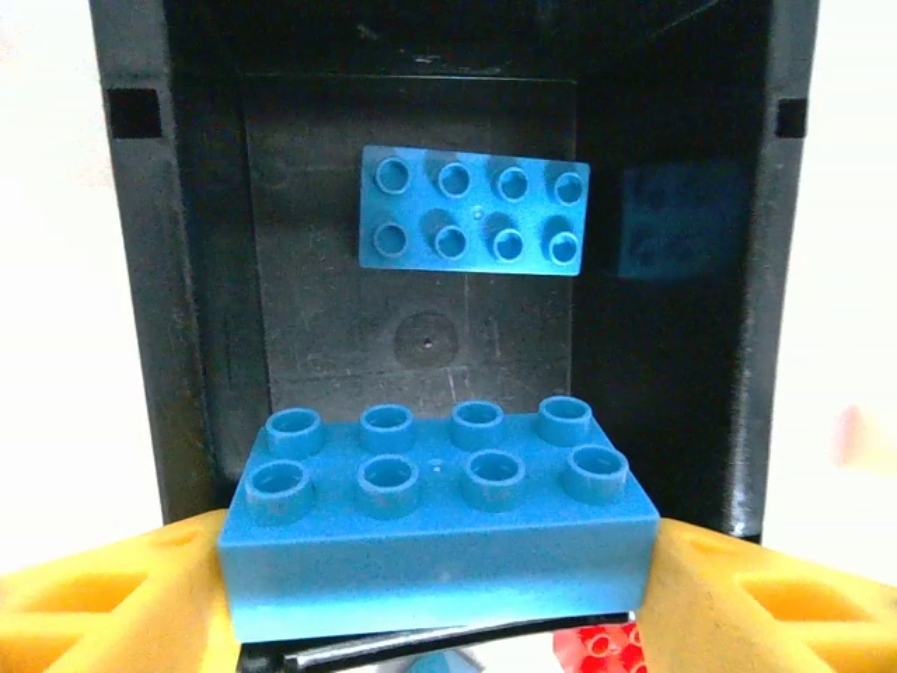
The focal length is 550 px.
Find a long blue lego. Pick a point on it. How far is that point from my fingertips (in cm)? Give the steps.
Where the fingertips would meet: at (444, 542), depth ≈ 9.4 cm
Long blue lego: at (387, 522), depth ≈ 7.9 cm
Forward = object depth − fingertip depth = 7.9 − 9.4 = -1.5 cm
Right of the fingertips ≈ -0.8 cm
Down from the fingertips ≈ -0.8 cm
Distance = √(forward² + right² + down²) = √((-1.5)² + (-0.8)² + (-0.8)²) = 1.9 cm
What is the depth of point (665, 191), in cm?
13.0
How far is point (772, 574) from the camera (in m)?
0.071
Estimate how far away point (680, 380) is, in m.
0.130
